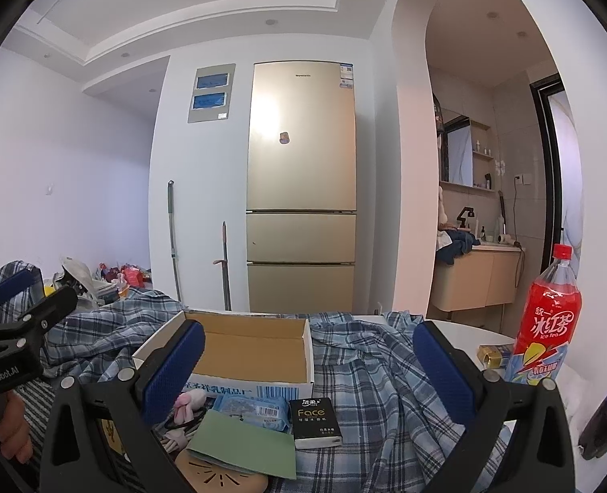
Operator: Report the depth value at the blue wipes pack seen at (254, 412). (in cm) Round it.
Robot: 21 centimeters
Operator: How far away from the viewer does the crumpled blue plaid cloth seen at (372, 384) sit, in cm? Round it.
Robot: 29 centimeters
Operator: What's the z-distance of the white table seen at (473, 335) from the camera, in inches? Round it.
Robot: 15 inches
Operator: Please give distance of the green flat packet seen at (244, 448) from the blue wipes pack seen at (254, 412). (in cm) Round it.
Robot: 5 centimeters
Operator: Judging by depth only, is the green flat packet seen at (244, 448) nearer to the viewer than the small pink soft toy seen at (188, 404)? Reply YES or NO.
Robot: YES
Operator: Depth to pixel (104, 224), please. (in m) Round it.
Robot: 2.33 meters
